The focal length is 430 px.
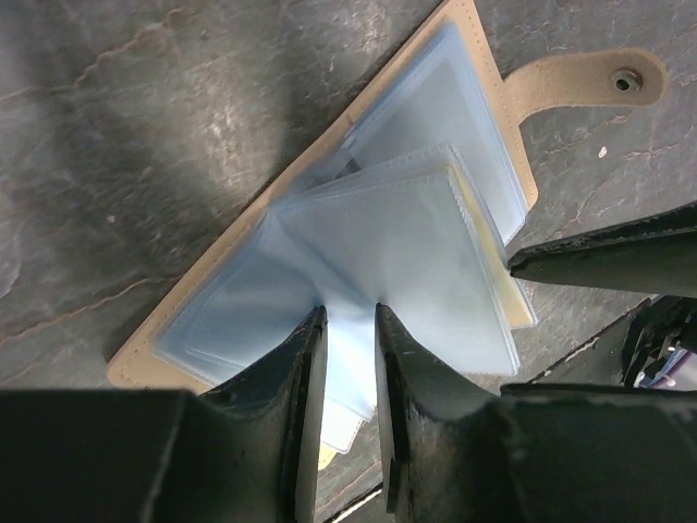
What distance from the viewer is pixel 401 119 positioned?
13.7 centimetres

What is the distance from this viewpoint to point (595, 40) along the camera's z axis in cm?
18.4

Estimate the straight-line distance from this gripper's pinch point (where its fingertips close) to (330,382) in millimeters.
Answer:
34

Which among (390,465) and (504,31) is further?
(504,31)

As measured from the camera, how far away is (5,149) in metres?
0.09

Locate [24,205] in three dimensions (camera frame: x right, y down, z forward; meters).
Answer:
(-0.074, -0.013, 0.094)

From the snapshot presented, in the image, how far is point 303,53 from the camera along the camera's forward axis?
0.12 m

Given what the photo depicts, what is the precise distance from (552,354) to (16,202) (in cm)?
29.8

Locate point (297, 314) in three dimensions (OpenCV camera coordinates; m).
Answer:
(-0.019, 0.017, 0.142)

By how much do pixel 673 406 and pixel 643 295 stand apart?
15.05 inches

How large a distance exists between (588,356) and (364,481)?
211mm

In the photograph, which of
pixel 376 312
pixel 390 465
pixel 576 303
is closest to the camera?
pixel 390 465

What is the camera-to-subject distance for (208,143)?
11.1cm

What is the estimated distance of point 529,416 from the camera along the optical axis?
3.2cm

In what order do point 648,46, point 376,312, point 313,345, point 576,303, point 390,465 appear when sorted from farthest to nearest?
point 576,303 → point 648,46 → point 376,312 → point 313,345 → point 390,465

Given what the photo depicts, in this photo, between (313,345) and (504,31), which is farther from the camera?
(504,31)

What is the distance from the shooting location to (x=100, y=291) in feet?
0.36

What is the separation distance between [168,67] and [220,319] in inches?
2.80

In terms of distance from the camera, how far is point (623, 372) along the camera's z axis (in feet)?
1.25

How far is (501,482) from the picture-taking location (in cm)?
3.2

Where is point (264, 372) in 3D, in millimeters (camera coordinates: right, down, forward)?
(-19, 23, 89)

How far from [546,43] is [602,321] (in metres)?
0.23

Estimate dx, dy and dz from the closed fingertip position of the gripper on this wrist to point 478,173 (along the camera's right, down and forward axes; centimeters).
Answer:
(4.9, -5.4, 1.4)

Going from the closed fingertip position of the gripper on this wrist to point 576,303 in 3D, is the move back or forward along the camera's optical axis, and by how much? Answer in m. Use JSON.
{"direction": "forward", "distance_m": 0.130}

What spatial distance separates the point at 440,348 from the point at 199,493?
133 millimetres

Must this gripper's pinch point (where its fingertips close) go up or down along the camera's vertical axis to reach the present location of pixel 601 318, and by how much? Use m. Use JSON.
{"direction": "down", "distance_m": 0.022}

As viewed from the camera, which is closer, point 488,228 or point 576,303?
point 488,228
